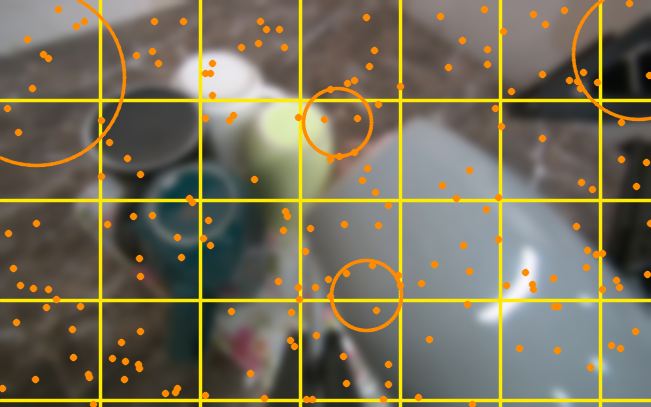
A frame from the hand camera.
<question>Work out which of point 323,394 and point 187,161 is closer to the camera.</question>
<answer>Point 323,394.</answer>
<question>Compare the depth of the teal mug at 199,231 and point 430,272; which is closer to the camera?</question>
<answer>Point 430,272.</answer>
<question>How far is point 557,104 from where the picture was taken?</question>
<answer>About 15.3 centimetres.</answer>
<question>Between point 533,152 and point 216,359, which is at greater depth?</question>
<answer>Point 533,152.</answer>
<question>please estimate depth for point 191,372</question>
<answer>About 19.3 centimetres.</answer>
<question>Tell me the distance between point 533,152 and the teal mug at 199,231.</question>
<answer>About 47.7 centimetres.</answer>
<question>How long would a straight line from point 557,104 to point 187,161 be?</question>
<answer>About 23.6 centimetres.</answer>
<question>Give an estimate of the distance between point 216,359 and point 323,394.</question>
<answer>About 17.2 centimetres.</answer>
